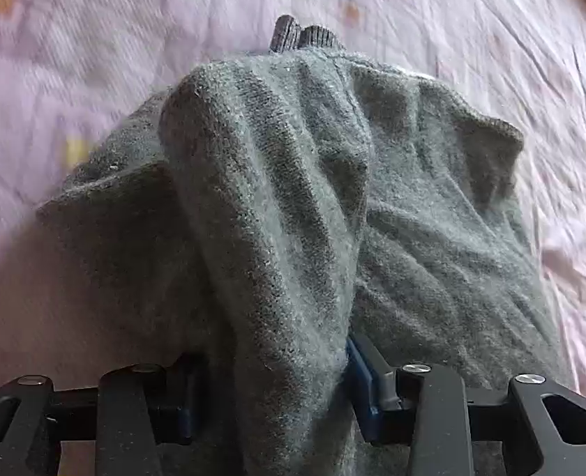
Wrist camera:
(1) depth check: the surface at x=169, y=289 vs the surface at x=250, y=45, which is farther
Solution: The surface at x=250, y=45
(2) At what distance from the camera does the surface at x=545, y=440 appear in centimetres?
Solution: 7.2 cm
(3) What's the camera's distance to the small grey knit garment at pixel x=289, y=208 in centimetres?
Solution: 13.1 cm
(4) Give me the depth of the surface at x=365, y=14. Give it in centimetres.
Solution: 26.0 cm
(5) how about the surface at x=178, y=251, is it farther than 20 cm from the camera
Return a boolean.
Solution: False
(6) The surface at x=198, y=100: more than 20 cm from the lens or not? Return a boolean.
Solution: False
